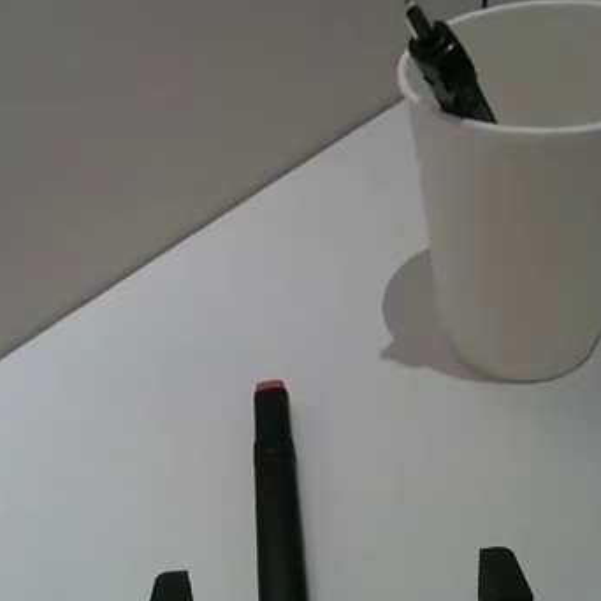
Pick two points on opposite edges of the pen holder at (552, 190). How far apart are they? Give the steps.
True size ≈ 13.4 cm
Opposite edges: (551, 379), (554, 1)
Size in the image = sqrt((554 - 551)^2 + (379 - 1)^2) = 378 px
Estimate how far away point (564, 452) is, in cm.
25.1
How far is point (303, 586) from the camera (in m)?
0.217
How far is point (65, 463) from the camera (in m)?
0.276
